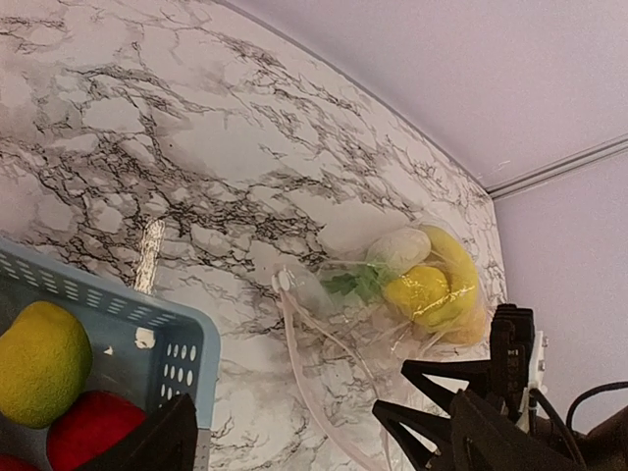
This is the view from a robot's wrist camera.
(1) If the photo were rotated 360 degrees, which side would the lemon at (46, 357) end up on, right or left?
a: left
b: right
Solution: a
(2) Which side of the basket at (180, 363) would you tap to send it away from the middle of the picture, left or right?
a: left
b: right
Solution: b
